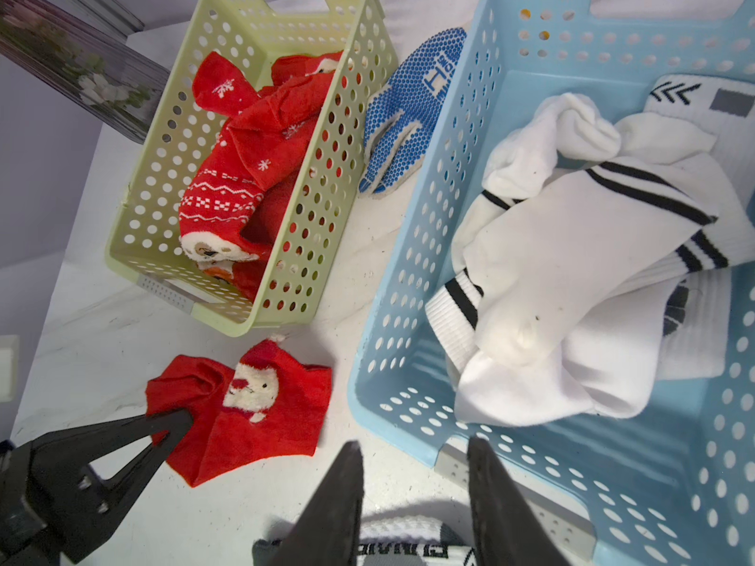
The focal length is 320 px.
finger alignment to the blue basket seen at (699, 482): right by 16.6 centimeters, down by 9.5 centimeters
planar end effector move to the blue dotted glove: left by 1.1 centimeters, up by 8.6 centimeters
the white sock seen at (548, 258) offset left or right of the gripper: right by 7.7 centimeters
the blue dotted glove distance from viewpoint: 30.7 centimeters
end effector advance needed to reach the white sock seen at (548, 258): 10.5 centimeters
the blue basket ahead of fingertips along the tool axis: 5.4 centimeters
